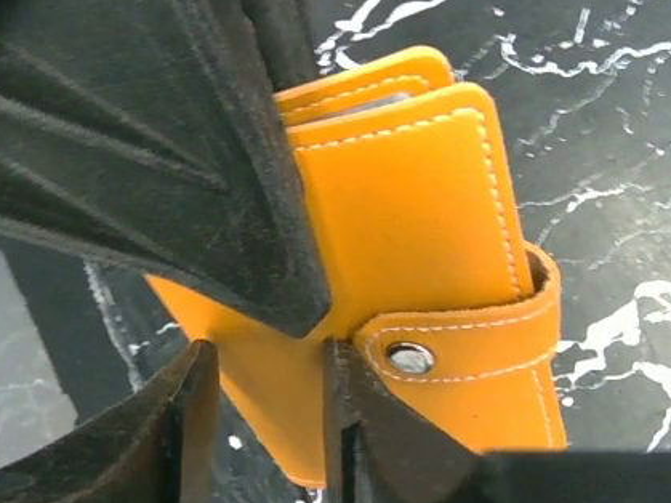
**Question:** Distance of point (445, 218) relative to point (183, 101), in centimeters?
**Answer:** About 4.8 centimeters

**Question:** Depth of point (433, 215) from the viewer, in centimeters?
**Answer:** About 12.0 centimeters

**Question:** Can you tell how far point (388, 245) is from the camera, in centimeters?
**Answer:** About 12.5 centimeters

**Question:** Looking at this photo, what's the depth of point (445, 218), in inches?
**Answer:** About 4.7 inches

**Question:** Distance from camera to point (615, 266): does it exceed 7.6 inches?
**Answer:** Yes

